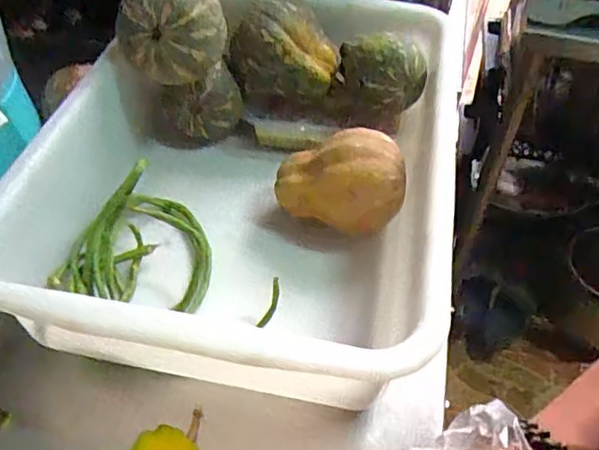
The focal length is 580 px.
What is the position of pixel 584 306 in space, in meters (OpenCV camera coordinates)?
(0.689, 0.198, 1.430)

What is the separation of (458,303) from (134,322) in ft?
3.874

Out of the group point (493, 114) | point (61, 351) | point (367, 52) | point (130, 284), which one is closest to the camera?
point (61, 351)

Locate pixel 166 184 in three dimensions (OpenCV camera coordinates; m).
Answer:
(-0.146, -0.044, 0.626)

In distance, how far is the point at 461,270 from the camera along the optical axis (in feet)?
4.770

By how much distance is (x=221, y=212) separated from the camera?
0.617 m

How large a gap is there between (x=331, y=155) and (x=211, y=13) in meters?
0.178

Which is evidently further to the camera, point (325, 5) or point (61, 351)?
point (325, 5)

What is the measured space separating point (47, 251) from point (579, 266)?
1.341m

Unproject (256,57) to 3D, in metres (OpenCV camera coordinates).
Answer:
(-0.047, -0.179, 0.615)

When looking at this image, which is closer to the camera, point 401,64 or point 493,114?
point 401,64

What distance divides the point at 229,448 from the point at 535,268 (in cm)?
117.7

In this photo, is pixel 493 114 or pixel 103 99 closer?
pixel 103 99

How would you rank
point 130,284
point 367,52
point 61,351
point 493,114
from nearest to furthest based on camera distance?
point 61,351, point 130,284, point 367,52, point 493,114

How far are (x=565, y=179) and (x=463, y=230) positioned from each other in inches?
10.60

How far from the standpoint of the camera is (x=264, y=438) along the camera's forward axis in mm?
471

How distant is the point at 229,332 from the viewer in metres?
0.376

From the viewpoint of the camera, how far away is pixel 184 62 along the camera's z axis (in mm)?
564

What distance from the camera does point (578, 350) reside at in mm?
1423

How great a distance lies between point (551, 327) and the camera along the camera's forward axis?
1435 mm

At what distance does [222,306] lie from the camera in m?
0.535

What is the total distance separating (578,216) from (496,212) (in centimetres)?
20.2

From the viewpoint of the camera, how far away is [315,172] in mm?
550
